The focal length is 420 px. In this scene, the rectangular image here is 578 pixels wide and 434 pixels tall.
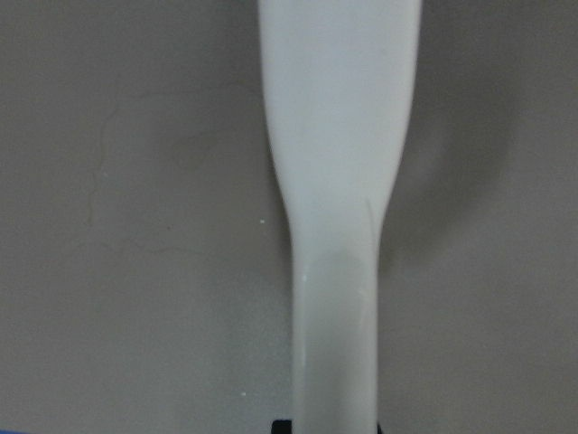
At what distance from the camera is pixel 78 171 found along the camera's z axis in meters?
0.18

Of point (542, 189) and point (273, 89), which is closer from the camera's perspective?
point (273, 89)

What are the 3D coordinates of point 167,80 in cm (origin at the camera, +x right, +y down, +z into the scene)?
(-4.8, -5.3, 16.5)

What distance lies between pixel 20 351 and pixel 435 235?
22.7cm

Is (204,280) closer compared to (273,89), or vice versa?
(273,89)

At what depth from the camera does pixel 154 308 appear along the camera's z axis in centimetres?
21.0

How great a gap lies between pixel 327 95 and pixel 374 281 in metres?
0.07

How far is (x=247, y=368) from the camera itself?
8.67 inches

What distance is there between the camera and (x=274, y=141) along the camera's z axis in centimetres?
14.8

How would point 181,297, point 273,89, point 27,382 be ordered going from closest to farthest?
point 273,89, point 181,297, point 27,382

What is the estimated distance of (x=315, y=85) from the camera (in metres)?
0.14

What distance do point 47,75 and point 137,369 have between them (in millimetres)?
153

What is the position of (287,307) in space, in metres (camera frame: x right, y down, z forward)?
(-0.001, 0.045, 0.203)

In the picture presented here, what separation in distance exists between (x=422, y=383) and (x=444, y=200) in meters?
0.10

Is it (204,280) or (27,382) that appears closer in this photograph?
(204,280)

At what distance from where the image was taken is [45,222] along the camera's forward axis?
0.640 feet

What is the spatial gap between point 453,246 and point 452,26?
89 mm

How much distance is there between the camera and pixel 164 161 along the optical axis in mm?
178

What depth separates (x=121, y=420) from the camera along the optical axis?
0.24m

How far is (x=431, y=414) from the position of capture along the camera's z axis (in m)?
0.22

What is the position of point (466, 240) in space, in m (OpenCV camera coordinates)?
(0.077, 0.011, 0.182)

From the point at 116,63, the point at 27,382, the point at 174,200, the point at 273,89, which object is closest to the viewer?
the point at 273,89

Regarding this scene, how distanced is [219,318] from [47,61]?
0.14 meters
